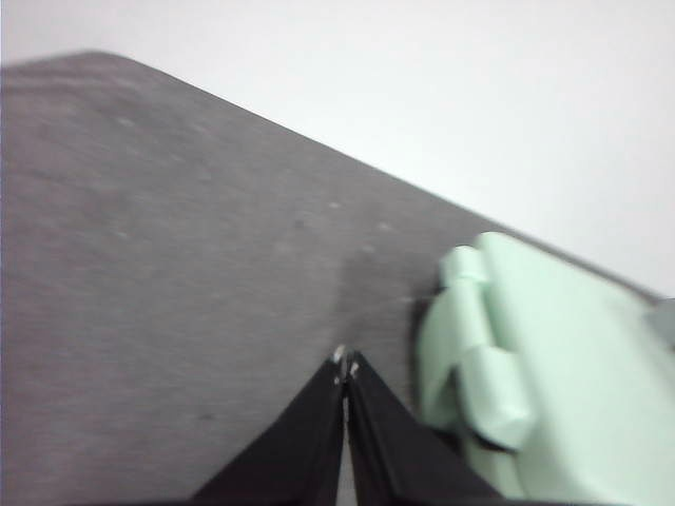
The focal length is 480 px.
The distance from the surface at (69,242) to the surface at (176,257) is 6.8 centimetres.
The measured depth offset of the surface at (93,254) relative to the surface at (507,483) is 8.7 centimetres.
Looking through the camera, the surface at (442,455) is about 7.5 centimetres away.
